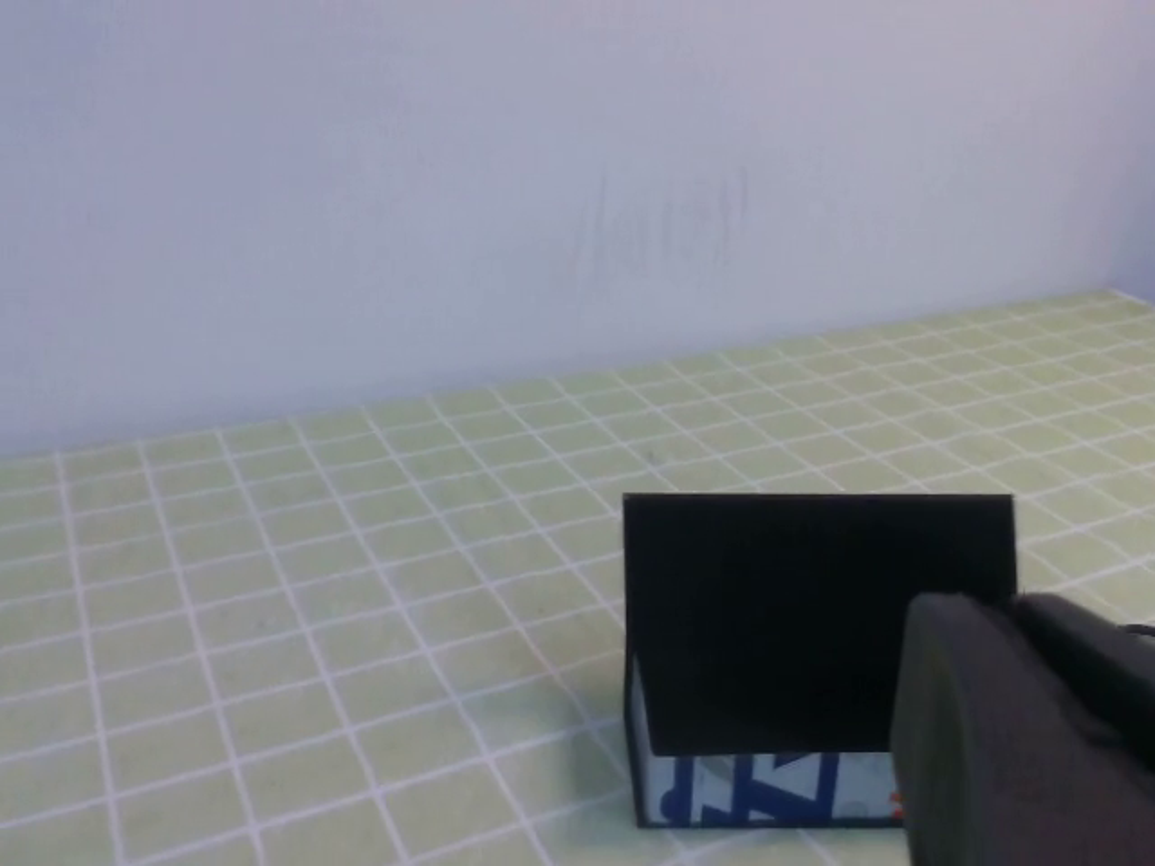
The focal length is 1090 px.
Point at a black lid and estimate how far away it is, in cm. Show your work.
Location: (767, 599)
Opposite edges: (819, 495), (819, 751)
Apparent size = 751 − 495 = 256 px
Physical size ≈ 10.1 cm
Distance from the camera = focal length × physical size / apparent size = 1090 × 10.1 / 256 = 43.0 cm
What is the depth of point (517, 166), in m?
0.761
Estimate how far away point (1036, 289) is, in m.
0.988
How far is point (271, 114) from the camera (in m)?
0.677
